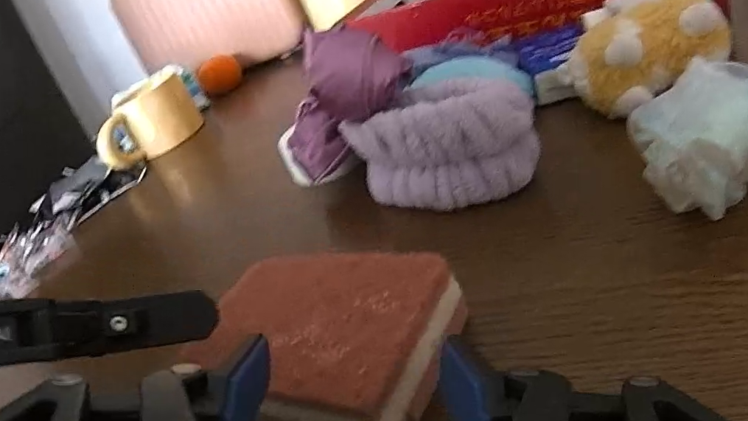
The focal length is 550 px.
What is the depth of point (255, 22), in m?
0.764
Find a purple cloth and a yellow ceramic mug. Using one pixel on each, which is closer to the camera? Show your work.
Purple cloth: at (458, 145), depth ≈ 26.1 cm
Yellow ceramic mug: at (155, 112), depth ≈ 61.6 cm
Comparison: 26.1 < 61.6
Closer: purple cloth
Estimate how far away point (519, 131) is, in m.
0.256
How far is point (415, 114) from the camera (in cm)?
26.9
